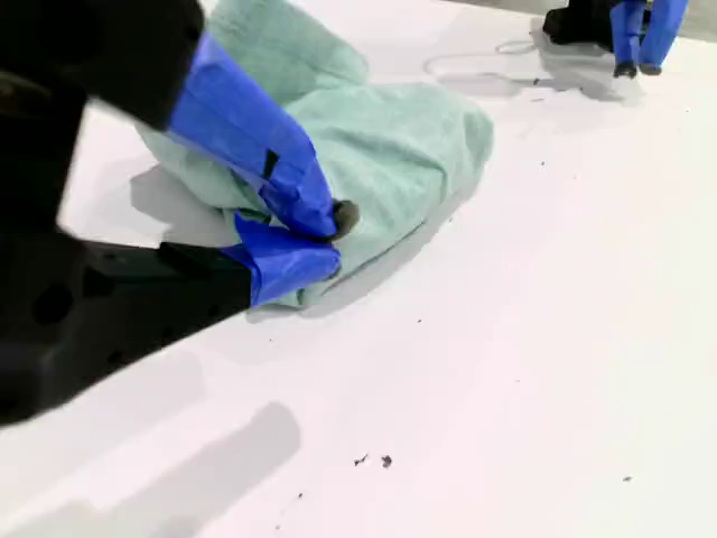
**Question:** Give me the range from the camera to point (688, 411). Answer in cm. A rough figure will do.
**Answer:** 15 cm.

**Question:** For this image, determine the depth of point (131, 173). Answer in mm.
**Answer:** 245 mm.

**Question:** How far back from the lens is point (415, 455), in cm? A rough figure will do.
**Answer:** 14 cm.

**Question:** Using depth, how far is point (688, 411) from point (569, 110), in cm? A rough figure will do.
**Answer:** 25 cm.

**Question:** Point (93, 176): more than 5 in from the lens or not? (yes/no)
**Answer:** Yes.

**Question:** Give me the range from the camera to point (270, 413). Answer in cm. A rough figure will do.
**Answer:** 15 cm.

